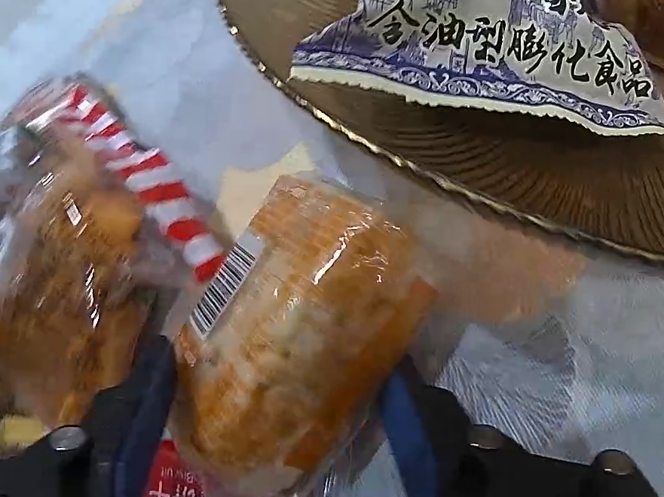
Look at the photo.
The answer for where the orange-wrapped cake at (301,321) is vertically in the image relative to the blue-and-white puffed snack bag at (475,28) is down.
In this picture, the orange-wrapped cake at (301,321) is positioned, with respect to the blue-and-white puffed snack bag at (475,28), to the left.
